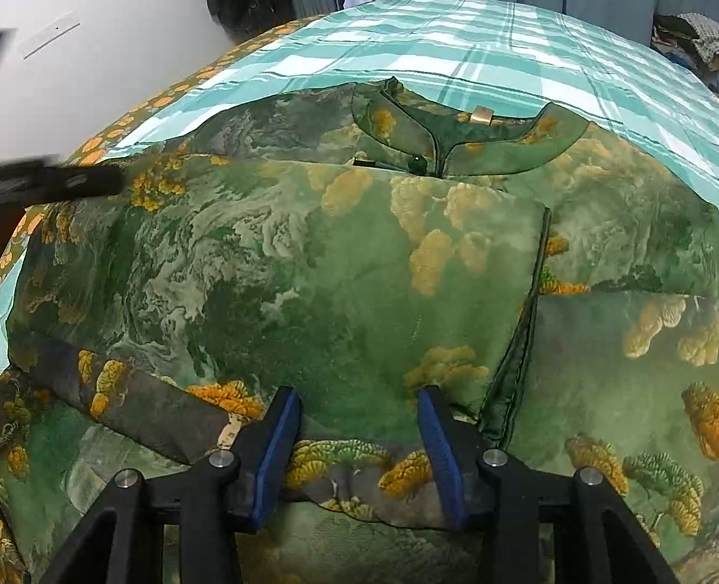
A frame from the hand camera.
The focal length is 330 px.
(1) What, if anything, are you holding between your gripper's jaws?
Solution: Nothing is gripped between them
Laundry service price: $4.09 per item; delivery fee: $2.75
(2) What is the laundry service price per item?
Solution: $4.09
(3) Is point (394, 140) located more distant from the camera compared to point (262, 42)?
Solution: No
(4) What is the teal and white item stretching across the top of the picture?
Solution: A plaid bed cover
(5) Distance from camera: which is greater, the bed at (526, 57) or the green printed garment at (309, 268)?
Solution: The bed
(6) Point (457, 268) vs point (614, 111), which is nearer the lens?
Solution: Point (457, 268)
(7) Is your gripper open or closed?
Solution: Open
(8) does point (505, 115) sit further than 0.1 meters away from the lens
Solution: Yes
